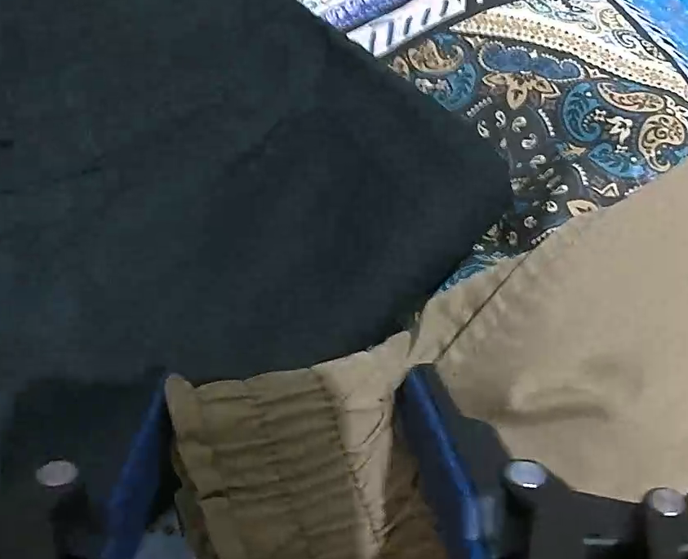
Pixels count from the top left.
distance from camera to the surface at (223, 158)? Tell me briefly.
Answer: Approximately 176 mm.
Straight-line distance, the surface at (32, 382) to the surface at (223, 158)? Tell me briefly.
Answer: ~103 mm
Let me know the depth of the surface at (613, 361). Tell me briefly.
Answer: It's about 111 mm away.
